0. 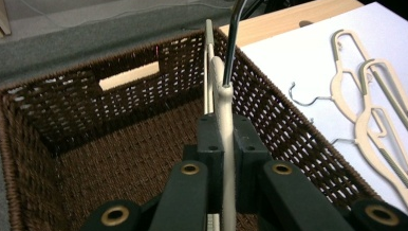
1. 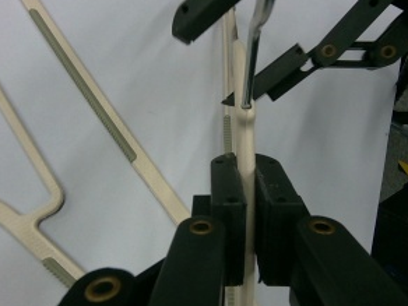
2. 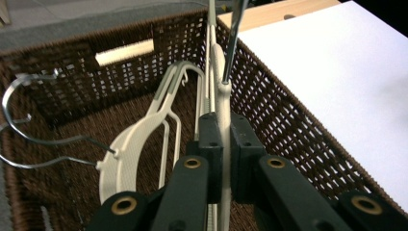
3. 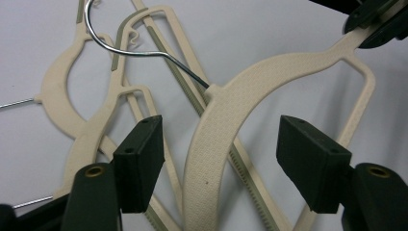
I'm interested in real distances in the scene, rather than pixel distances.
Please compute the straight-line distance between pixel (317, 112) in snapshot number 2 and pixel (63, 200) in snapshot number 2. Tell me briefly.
Roughly 40.6 centimetres in a straight line.
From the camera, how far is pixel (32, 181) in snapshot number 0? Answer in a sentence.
I'd say 20.2 centimetres.
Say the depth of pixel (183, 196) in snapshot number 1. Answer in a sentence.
That's 21.3 centimetres.
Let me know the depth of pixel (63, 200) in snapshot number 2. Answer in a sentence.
Pixel (63, 200) in snapshot number 2 sits about 22.0 centimetres away.
